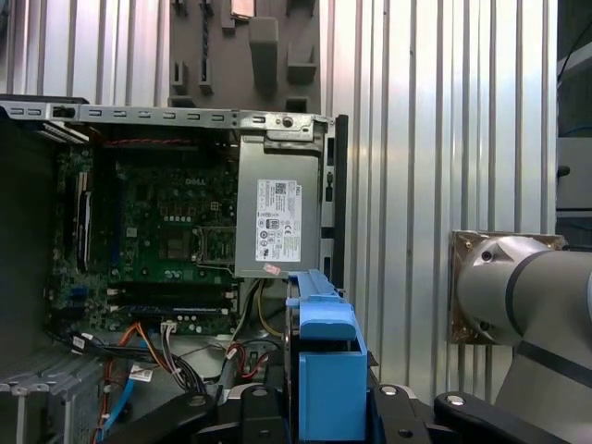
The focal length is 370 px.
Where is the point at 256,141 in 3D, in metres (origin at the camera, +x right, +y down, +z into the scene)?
(-0.035, -0.081, 0.351)

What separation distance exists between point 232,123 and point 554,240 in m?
0.480

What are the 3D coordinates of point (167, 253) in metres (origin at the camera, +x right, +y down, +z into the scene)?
(-0.166, 0.036, 0.482)

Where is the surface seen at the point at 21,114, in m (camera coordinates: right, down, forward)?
(-0.244, -0.100, 0.325)

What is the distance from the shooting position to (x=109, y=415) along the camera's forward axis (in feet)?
1.373

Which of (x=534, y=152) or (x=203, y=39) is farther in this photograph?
(x=534, y=152)

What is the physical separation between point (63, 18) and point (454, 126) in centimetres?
57.2

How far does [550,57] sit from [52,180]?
72.5 cm

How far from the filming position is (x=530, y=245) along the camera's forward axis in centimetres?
46.3

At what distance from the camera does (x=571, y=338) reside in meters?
0.337

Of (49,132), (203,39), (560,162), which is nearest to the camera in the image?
(49,132)

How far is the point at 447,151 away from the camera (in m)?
0.526

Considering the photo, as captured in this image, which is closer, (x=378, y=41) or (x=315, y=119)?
(x=315, y=119)

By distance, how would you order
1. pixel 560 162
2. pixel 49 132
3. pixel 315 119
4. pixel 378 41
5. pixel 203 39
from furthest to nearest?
pixel 560 162
pixel 378 41
pixel 203 39
pixel 49 132
pixel 315 119

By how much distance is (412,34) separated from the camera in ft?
1.739

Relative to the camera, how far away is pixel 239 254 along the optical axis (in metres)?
0.348

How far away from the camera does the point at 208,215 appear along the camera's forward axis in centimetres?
48.6

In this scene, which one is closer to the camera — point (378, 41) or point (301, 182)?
point (301, 182)

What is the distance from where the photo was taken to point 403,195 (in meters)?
0.521

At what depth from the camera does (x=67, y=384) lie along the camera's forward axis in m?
0.359

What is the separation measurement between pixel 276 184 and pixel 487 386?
1.420 ft

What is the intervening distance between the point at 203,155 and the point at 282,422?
334 mm

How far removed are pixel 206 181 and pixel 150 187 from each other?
0.245ft
